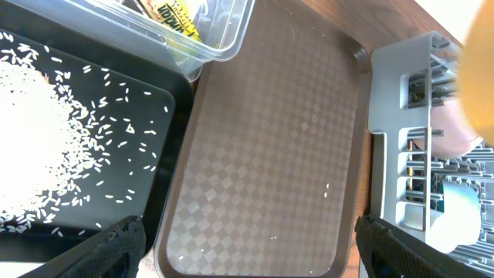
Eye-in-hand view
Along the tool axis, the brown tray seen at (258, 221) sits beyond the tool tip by 18.1 centimeters.
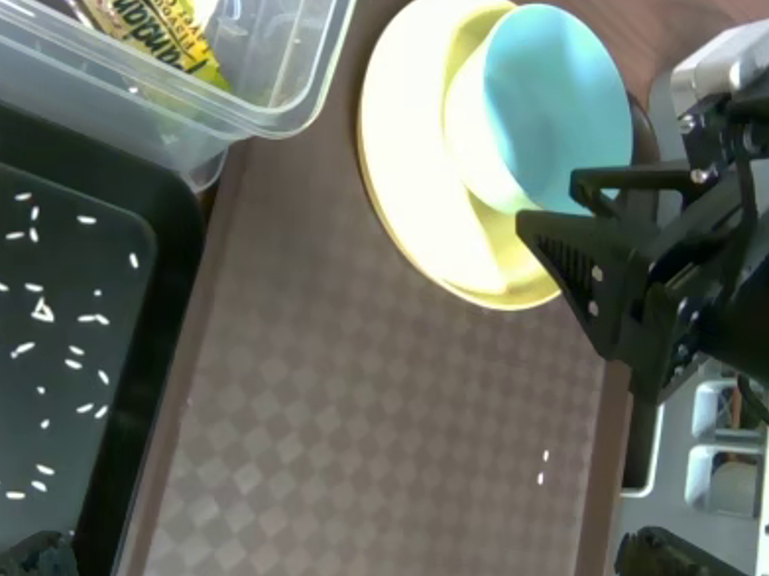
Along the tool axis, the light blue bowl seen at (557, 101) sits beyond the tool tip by 32.7 centimeters.
